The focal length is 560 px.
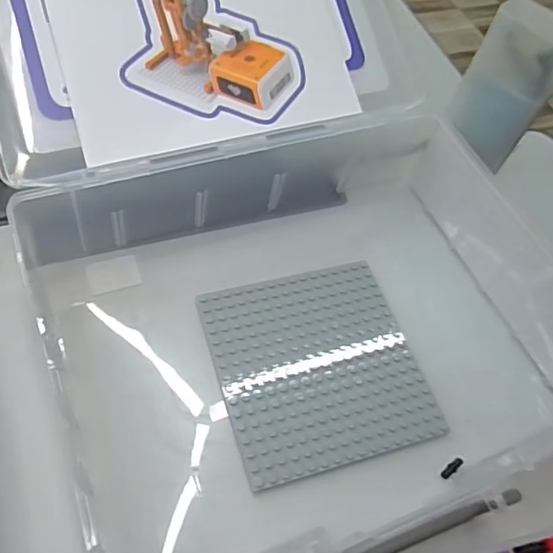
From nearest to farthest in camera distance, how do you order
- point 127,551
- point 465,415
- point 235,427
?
point 127,551, point 235,427, point 465,415

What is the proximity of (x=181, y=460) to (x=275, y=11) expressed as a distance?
310 millimetres

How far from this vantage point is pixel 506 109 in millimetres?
382

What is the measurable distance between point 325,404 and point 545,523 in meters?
0.140

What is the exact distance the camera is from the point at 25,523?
0.963 ft

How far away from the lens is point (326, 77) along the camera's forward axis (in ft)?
1.309

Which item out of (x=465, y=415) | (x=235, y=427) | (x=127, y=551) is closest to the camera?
(x=127, y=551)

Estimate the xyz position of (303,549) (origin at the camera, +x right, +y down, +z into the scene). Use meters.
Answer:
(0.013, 0.143, 0.305)

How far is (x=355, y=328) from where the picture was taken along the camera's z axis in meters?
0.384

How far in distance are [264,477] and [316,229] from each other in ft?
0.649

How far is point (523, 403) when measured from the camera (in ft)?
1.284

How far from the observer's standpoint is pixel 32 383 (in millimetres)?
329

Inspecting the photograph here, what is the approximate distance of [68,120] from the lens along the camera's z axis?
34.0 centimetres

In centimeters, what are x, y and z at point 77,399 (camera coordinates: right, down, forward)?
(-11.9, 7.3, 32.9)

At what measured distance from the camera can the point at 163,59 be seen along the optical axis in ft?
1.188

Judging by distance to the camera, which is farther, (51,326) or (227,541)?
(51,326)

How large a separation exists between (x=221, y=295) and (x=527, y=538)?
0.746 feet

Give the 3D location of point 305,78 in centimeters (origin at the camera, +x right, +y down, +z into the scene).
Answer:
(2.0, -14.2, 39.4)

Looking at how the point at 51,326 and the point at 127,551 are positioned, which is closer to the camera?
the point at 127,551

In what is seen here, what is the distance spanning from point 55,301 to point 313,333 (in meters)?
0.170

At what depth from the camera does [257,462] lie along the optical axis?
0.326 meters

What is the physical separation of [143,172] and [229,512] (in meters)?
0.207

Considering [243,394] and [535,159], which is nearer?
[243,394]
